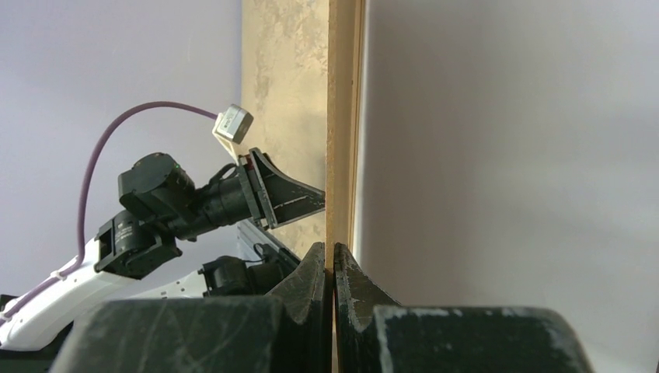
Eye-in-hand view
Tell me the distance between the camera and point column 68, row 81. Round it.
65 centimeters.
If I'm looking through this camera, how far away is point column 301, row 82? Round it.
55 centimeters.
How far are point column 301, row 82 and point column 275, row 256 from each other? Round it.
34 centimeters.
I need to know: is point column 26, row 116 nearer the camera than point column 311, row 40 is?
No.
Depth of point column 27, row 267 from the viewer? Round it.
68 centimeters.
